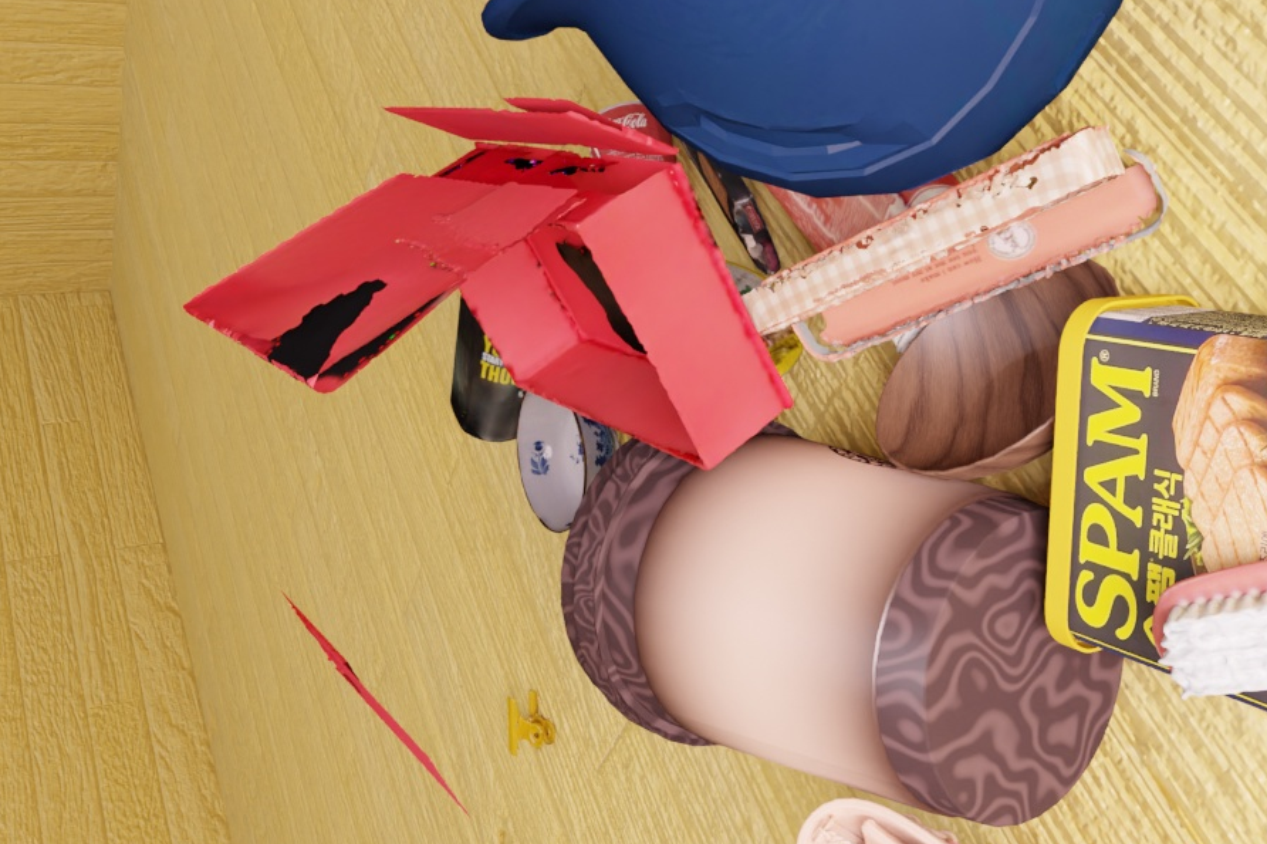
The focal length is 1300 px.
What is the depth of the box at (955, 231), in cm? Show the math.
Edges: (758, 331), (1149, 164)
True span ≈ 18.2 cm
Span in the image = √((1149 - 758)² + (331 - 164)²) = 425 px
Distance from the camera = focal length · true span / span in the image = 1300 · 18.2 / 425 = 55.7 cm
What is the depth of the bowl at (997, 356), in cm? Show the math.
Edges: (1066, 269), (974, 479)
True span ≈ 9.8 cm
Span in the image = √((1066 - 974)² + (479 - 269)²) = 229 px
Distance from the camera = focal length · true span / span in the image = 1300 · 9.8 / 229 = 55.6 cm
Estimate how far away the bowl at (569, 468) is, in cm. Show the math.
Edges: (591, 420), (543, 525)
True span ≈ 8.4 cm
Span in the image = √((591 - 543)² + (525 - 420)²) = 115 px
Distance from the camera = focal length · true span / span in the image = 1300 · 8.4 / 115 = 95.0 cm
